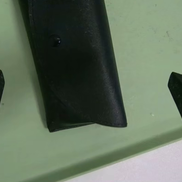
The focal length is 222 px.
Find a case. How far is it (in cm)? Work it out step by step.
Location: (73, 46)
Opposite edges: (31, 51), (110, 33)
Apparent span = √((110 - 31)² + (51 - 33)²) = 81 px
Real span ≈ 6.8 cm
Depth = focal length · real span / apparent span = 222 · 6.8 / 81 = 18.6 cm
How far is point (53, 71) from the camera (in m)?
0.18
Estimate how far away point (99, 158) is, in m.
0.23
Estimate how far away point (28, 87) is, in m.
0.21
